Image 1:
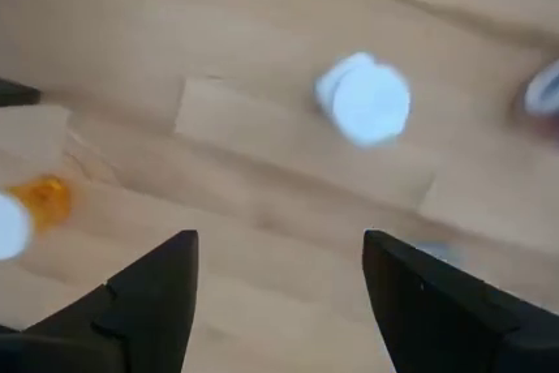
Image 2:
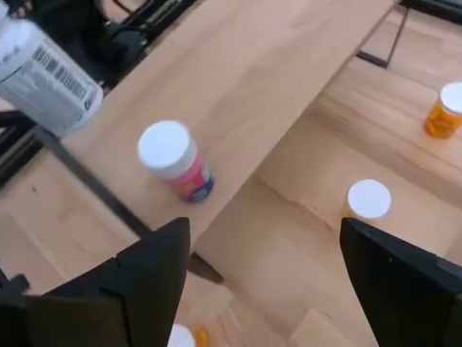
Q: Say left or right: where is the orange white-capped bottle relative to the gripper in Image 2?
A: Right
